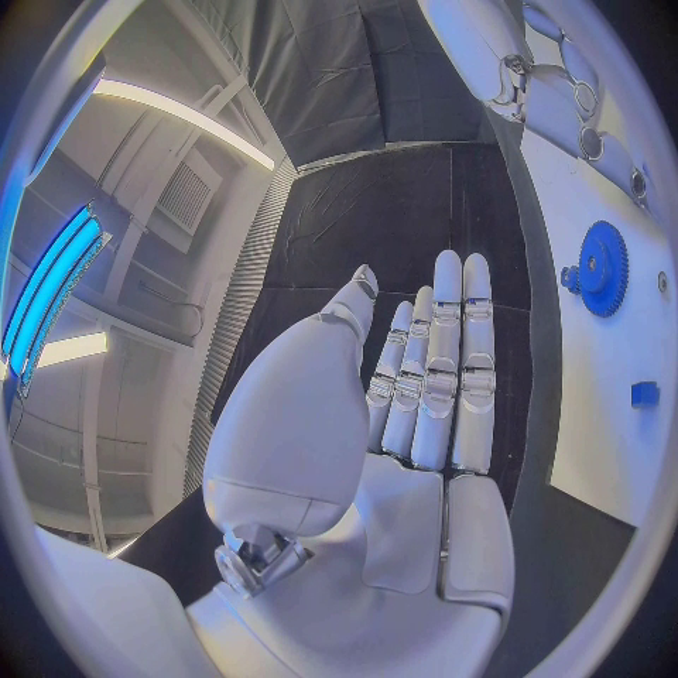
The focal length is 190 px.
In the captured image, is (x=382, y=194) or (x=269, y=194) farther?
(x=269, y=194)

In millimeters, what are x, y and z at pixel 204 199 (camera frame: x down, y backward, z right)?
(-1200, -1487, -1438)

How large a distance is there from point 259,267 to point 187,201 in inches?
48.62

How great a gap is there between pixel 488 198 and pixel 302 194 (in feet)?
3.52

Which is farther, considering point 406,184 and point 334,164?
point 334,164

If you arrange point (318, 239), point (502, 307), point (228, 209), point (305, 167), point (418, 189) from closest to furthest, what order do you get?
1. point (502, 307)
2. point (418, 189)
3. point (318, 239)
4. point (305, 167)
5. point (228, 209)

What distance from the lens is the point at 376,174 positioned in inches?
34.59

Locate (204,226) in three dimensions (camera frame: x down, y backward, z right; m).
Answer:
(-0.966, -1.549, -1.426)

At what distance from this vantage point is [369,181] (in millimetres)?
885

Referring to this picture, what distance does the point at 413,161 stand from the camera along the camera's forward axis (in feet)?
2.62

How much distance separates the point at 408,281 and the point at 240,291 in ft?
3.66

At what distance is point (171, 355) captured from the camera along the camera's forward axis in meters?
1.34

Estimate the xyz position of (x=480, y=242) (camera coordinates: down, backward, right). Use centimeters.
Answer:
(-31.0, -58.1, 53.9)

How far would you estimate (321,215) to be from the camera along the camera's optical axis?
3.209 ft

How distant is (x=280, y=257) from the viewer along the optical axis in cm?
106.0

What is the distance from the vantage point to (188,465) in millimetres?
1110

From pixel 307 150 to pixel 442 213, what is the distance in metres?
0.97

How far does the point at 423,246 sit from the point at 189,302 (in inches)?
74.30

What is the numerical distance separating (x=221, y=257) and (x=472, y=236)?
182.9cm

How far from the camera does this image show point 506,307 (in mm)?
517

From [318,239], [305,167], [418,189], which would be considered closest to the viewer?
[418,189]

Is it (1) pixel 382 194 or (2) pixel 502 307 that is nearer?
(2) pixel 502 307

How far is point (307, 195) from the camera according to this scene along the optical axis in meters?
1.09
